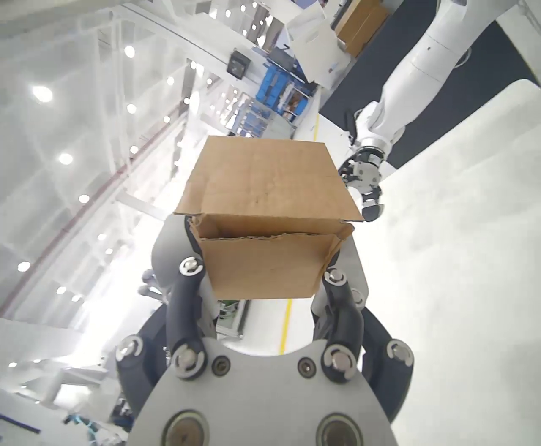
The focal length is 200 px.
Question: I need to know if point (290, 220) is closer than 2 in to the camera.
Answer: No.

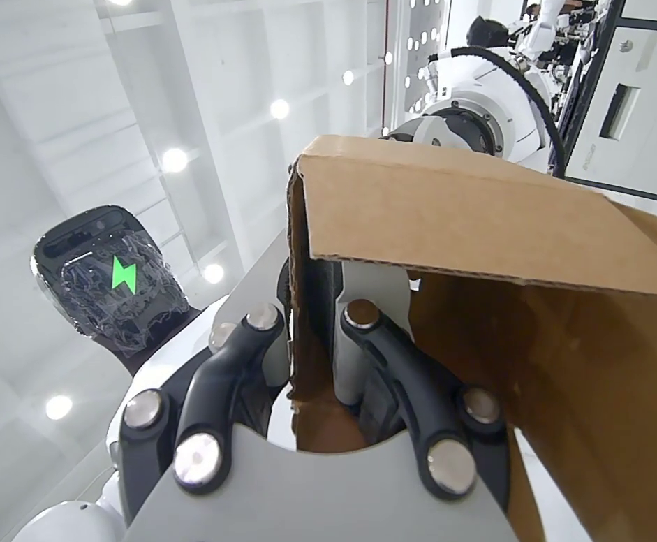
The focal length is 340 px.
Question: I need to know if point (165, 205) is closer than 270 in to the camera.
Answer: Yes.

